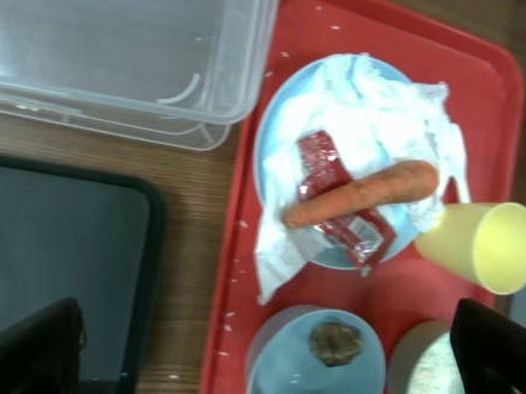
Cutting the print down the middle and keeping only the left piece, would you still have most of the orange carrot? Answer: no
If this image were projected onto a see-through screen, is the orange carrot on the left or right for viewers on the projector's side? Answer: right
